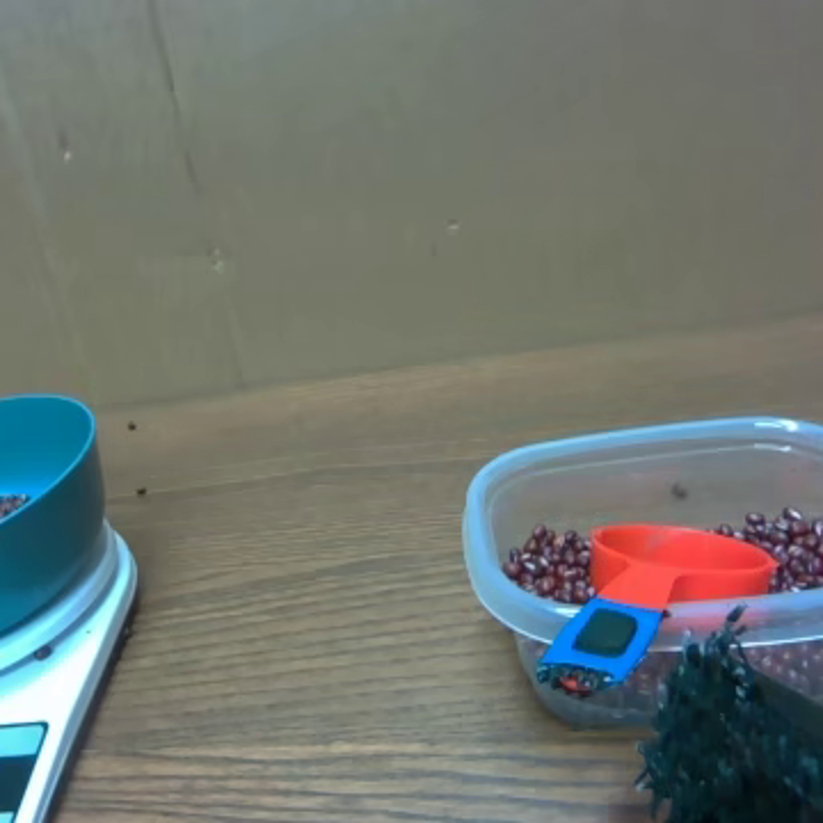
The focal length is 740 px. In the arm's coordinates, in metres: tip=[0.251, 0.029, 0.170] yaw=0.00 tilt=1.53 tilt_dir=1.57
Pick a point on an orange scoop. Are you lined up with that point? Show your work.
Orange scoop: pixel (659, 563)
Going straight down, the gripper lands: below the picture
Gap right in the picture ~ 0.108 m
Gap up in the picture ~ 0.152 m
Picture right, in the arm's axes = (cos(yaw), sin(yaw)) = (cos(0.00), sin(0.00)) = (1.000, 0.000)
Picture up, in the arm's axes = (-sin(yaw), cos(yaw)) = (0.000, 1.000)
Move = gap right * picture right + gap up * picture up = 0.108 * (1.000, 0.000) + 0.152 * (0.000, 1.000) = (0.108, 0.152) m
Goal = tip + move = (0.251, 0.029) + (0.108, 0.152) = (0.359, 0.181) m
Length of the move = sqrt(0.108**2 + 0.152**2) = 0.186 m
Lined up (within 0.02 m)? 0.186 >= 0.02, so no
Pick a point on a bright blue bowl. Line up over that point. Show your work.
Bright blue bowl: pixel (8, 446)
Going straight down, the gripper lands: below the picture
Gap right in the picture ~ -0.208 m
Gap up in the picture ~ 0.320 m
Picture right, in the arm's axes = (cos(yaw), sin(yaw)) = (cos(0.00), sin(0.00)) = (1.000, 0.000)
Picture up, in the arm's axes = (-sin(yaw), cos(yaw)) = (0.000, 1.000)
Move = gap right * picture right + gap up * picture up = -0.208 * (1.000, 0.000) + 0.320 * (0.000, 1.000) = (-0.208, 0.320) m
Goal = tip + move = (0.251, 0.029) + (-0.208, 0.320) = (0.043, 0.349) m
Length of the move = sqrt((-0.208)**2 + 0.320**2) = 0.382 m
Already lined up (within 0.02 m)? 0.382 >= 0.02, so no
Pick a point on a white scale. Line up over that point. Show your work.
White scale: pixel (28, 677)
Going straight down, the gripper lands: below the picture
Gap right in the picture ~ -0.165 m
Gap up in the picture ~ 0.180 m
Picture right, in the arm's axes = (cos(yaw), sin(yaw)) = (cos(0.00), sin(0.00)) = (1.000, 0.000)
Picture up, in the arm's axes = (-sin(yaw), cos(yaw)) = (0.000, 1.000)
Move = gap right * picture right + gap up * picture up = -0.165 * (1.000, 0.000) + 0.180 * (0.000, 1.000) = (-0.165, 0.180) m
Goal = tip + move = (0.251, 0.029) + (-0.165, 0.180) = (0.086, 0.209) m
Length of the move = sqrt((-0.165)**2 + 0.180**2) = 0.244 m
Already lined up (within 0.02 m)? 0.244 >= 0.02, so no
